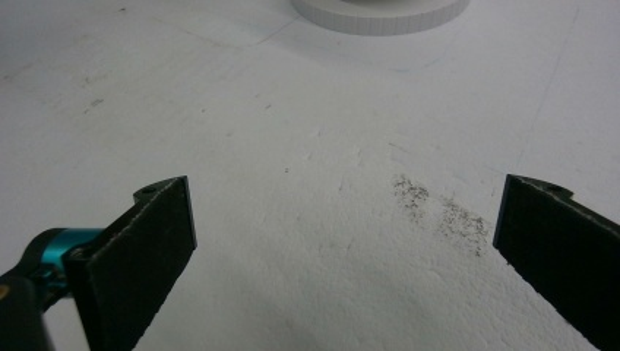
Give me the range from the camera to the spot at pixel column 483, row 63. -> 22.4 centimetres.
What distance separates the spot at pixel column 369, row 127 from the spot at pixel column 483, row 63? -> 10.5 centimetres.
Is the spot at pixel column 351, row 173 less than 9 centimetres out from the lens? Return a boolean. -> False
